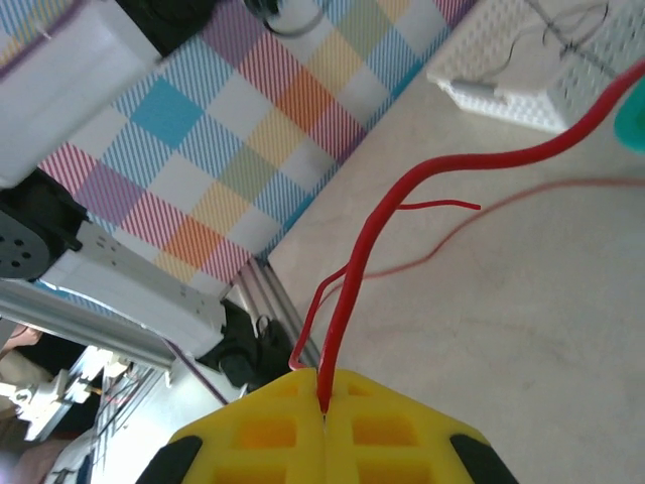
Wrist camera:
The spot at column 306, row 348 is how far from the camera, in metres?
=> 0.57 meters.
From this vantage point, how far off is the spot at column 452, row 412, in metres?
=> 0.38 meters.
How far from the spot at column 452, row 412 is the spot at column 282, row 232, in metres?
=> 0.54 meters.
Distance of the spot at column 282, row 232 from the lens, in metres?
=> 0.84 meters.
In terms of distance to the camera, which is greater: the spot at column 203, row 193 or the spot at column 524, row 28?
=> The spot at column 203, row 193.
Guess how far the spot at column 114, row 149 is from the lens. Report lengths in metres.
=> 0.65 meters.
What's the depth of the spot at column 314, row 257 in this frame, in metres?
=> 0.68 meters.
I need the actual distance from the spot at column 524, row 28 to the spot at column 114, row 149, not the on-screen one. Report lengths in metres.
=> 0.66 meters.
